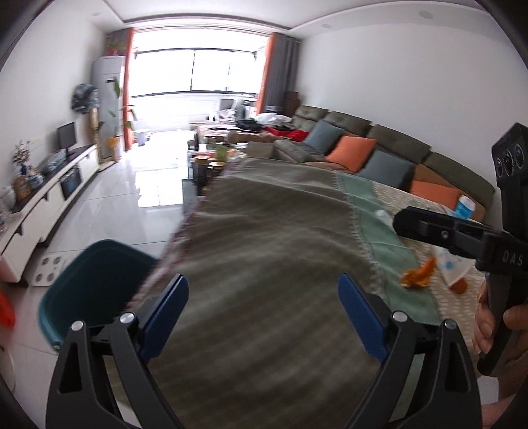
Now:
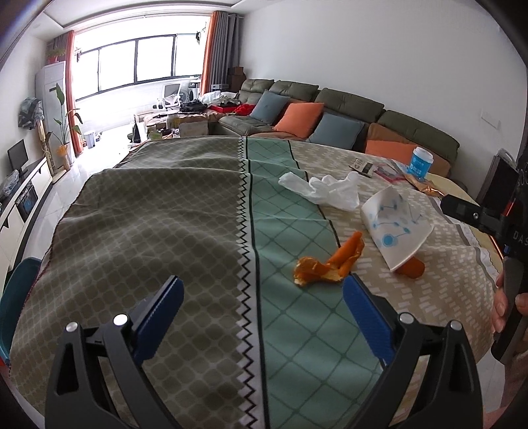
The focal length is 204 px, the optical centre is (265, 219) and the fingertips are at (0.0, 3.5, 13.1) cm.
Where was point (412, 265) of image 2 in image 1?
[460, 284]
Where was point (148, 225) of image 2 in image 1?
[299, 235]
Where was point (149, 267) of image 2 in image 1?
[313, 268]
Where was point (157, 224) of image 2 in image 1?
[306, 235]
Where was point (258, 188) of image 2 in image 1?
[364, 219]
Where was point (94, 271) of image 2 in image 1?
[261, 267]
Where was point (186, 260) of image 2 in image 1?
[341, 265]
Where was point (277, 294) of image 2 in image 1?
[395, 292]
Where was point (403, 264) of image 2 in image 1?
[455, 282]
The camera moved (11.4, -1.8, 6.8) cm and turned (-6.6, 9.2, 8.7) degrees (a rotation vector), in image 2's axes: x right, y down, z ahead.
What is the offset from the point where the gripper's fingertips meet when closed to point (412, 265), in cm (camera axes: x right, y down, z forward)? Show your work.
Same point in image 1: (460, 284)
Lens distortion: too large to triangulate
Depth ≈ 16.3 cm
Right of the camera ≈ 14.9 cm
Down from the camera ≈ 4.7 cm
From the fingertips = (right, down, depth) − fingertips = (14.9, 4.7, 16.3) − (0.0, 3.5, 13.1) = (14.9, 1.2, 3.2) cm
Would closing now pinch that exact spot? no
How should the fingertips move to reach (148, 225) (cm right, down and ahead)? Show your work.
Same point in image 1: (299, 235)
Lens distortion: too large to triangulate
Depth ≈ 17.1 cm
Right of the camera ≈ -11.1 cm
Down from the camera ≈ 0.6 cm
From the fingertips = (right, down, depth) − fingertips = (-11.1, 0.6, 17.1) − (0.0, 3.5, 13.1) = (-11.1, -2.9, 4.0) cm
Would closing now pinch that exact spot? no
